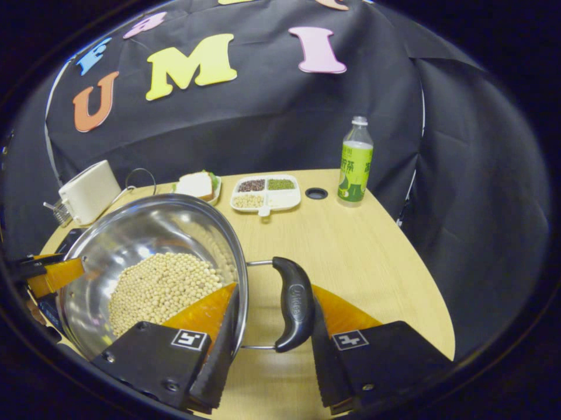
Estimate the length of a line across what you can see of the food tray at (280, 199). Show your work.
Actual span ≈ 16.6 cm
Opposite edges: (231, 197), (300, 193)
Apparent span = √((300 - 231)² + (197 - 193)²) = 69 px
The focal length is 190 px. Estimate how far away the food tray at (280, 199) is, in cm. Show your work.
Distance from the camera = focal length · actual span / apparent span = 190 · 16.6 / 69 = 45.7 cm
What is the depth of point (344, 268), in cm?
26.2
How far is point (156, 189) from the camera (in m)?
0.557
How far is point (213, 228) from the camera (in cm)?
19.2
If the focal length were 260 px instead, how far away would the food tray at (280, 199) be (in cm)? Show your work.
Distance from the camera = focal length · actual span / apparent span = 260 · 16.6 / 69 = 62.6 cm
